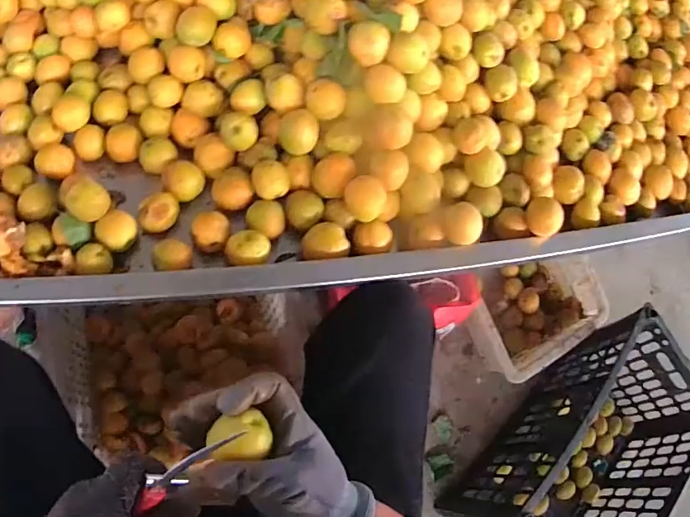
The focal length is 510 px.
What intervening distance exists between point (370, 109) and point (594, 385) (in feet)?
2.76

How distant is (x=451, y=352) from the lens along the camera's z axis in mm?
1040

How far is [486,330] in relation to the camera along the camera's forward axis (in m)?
0.95

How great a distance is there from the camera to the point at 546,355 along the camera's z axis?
965 mm

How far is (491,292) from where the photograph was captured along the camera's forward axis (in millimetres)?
1090

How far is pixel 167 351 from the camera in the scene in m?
0.79

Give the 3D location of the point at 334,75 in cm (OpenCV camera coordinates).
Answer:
(-0.5, -20.3, 54.5)

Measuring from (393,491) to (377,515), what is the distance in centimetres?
13.8

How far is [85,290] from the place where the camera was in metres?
0.46

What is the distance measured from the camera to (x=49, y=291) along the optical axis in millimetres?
446

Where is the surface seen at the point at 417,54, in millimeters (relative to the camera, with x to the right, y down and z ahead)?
(88, -217, 522)

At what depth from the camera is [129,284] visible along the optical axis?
47.5cm

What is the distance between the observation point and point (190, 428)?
334 millimetres

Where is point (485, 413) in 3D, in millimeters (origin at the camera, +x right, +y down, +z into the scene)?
(304, 316, 991)

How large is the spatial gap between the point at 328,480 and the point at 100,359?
23.62 inches

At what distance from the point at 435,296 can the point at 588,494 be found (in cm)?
68.4
